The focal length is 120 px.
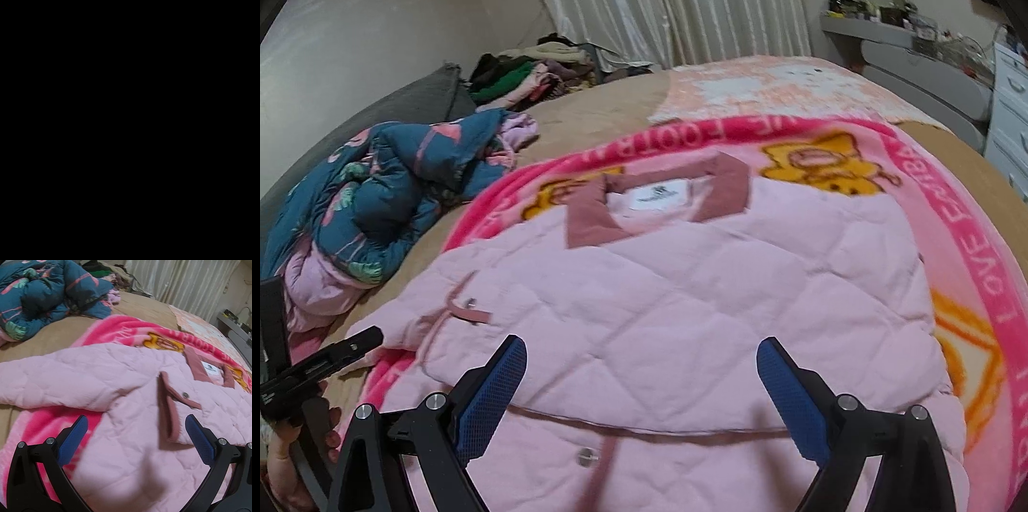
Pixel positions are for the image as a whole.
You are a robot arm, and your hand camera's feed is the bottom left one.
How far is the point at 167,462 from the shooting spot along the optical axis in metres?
0.150

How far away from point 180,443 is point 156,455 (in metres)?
0.049

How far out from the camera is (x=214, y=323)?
1.930m

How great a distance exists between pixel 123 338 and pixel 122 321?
0.421ft

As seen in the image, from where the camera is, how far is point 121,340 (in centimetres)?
36.0

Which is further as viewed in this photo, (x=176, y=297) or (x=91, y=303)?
(x=176, y=297)

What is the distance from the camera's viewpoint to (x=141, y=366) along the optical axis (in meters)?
0.263

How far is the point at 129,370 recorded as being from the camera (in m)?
0.248

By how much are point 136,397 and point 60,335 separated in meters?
0.382

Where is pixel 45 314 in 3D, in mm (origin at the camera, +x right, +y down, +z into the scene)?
(-400, -341, 403)

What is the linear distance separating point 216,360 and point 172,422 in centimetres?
49.9

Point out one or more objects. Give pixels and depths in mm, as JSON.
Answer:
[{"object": "metal snap", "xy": [184, 395], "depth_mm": 195}]

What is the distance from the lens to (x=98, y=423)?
0.199 meters

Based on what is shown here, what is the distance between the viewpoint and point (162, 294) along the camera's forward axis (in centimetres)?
175.1

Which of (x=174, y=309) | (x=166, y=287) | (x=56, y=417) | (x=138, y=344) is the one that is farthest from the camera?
(x=166, y=287)

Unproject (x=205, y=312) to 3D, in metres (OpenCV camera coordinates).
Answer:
(1.696, -1.611, 1.815)

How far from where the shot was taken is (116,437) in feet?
0.542

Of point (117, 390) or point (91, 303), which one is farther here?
point (91, 303)
